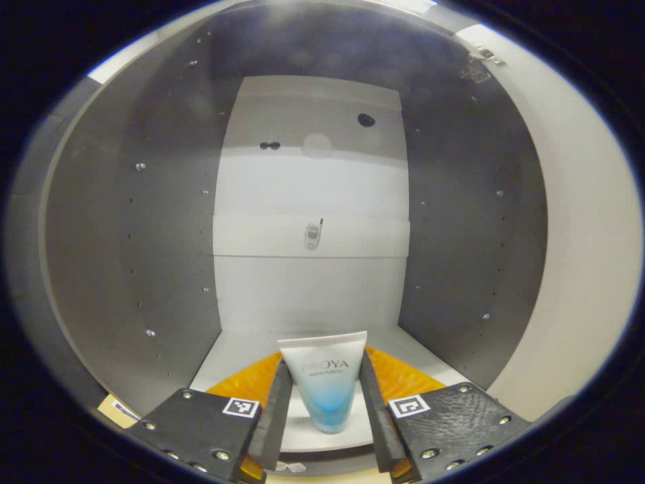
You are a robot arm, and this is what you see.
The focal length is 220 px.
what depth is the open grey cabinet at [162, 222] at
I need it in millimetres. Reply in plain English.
The open grey cabinet at [162, 222] lies at roughly 183 millimetres from the camera.
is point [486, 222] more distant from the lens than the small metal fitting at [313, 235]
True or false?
False.
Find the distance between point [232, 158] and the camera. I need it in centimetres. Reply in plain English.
The range from the camera to point [232, 158] is 35.0 centimetres.
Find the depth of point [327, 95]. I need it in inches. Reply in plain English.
Point [327, 95] has a depth from the camera of 14.6 inches.
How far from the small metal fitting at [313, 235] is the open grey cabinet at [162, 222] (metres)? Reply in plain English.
A straight line from the open grey cabinet at [162, 222] to the small metal fitting at [313, 235] would be 0.248 metres long.
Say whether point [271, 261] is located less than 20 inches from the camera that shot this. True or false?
True.
